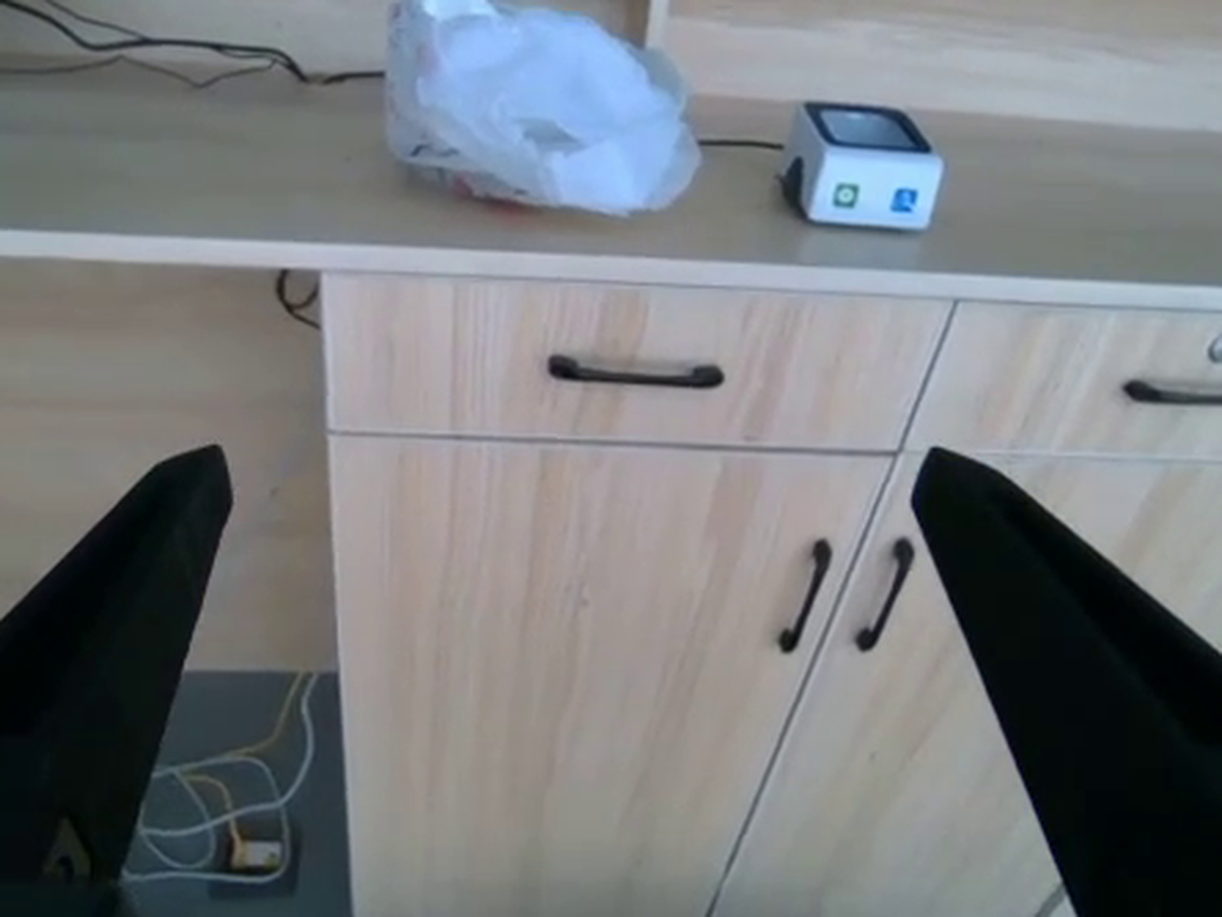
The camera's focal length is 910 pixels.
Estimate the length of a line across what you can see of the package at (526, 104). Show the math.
True size ≈ 20.4 cm
Edge pixels: (387, 85), (688, 128)
Apparent size = √((688 − 387)² + (128 − 85)²) = 304 px
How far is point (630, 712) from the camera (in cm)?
91.4
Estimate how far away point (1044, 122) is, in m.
1.058
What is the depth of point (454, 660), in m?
0.852
